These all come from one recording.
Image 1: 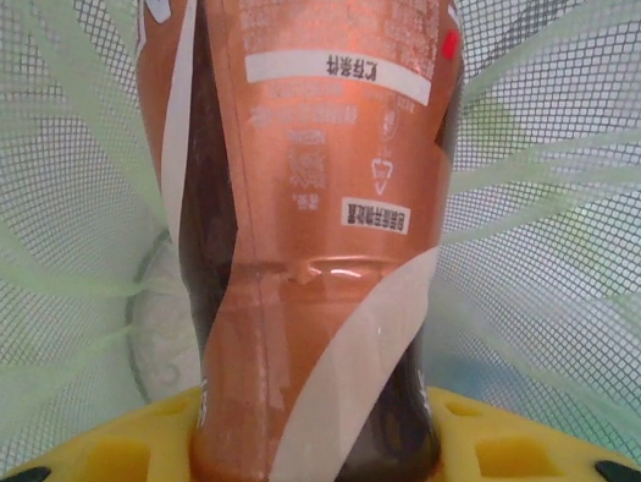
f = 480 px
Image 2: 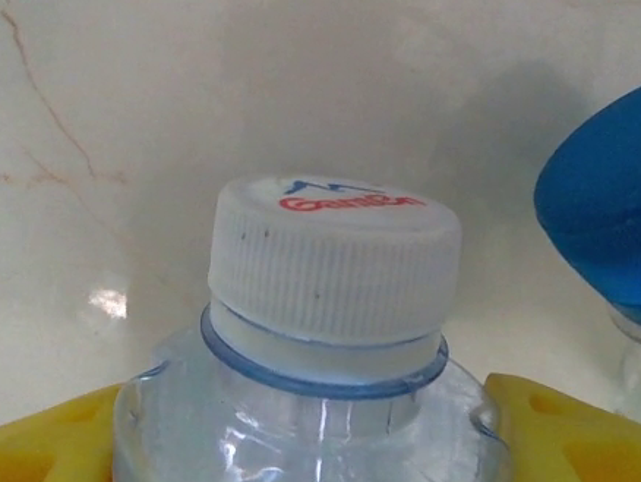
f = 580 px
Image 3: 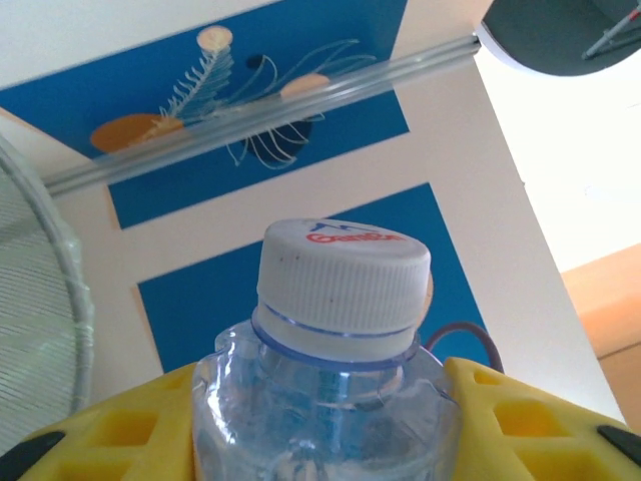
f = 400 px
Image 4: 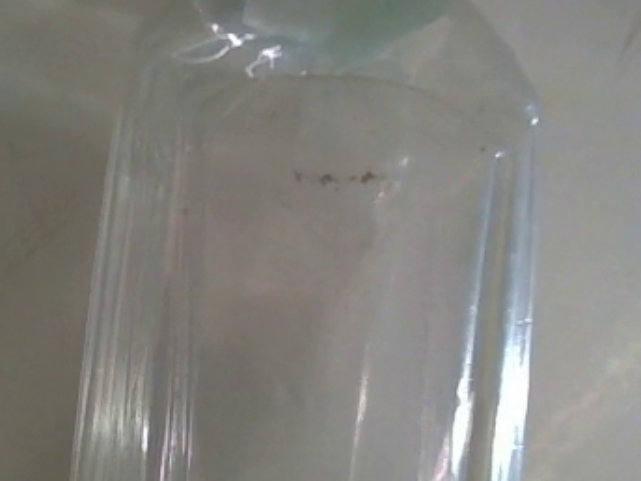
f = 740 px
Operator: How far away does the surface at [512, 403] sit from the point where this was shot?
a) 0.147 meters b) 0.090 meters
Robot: a)
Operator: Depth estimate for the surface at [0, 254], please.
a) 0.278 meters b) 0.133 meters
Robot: b)
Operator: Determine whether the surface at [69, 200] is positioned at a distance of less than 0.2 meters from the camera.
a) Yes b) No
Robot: a)
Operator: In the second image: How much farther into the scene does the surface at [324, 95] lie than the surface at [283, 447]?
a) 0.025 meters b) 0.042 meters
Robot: a)
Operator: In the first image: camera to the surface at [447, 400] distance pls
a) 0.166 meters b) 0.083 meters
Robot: b)
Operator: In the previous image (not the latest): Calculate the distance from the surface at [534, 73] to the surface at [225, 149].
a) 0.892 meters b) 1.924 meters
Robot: b)
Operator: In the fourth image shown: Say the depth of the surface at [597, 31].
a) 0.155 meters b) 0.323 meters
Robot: a)
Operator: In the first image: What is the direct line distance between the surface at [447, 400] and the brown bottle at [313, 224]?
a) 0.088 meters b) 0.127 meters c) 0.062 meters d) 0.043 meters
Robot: d)
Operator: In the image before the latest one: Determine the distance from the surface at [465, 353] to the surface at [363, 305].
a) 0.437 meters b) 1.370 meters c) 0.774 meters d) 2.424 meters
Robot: c)
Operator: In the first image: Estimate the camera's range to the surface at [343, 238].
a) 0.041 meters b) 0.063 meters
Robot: b)
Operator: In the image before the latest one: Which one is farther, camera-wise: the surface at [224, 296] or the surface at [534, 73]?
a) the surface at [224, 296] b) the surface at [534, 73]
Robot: b)
